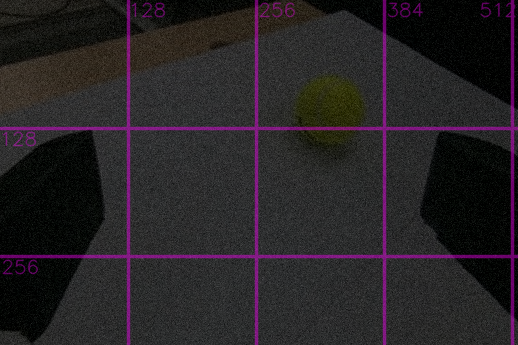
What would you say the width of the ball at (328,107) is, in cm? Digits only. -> 6.3
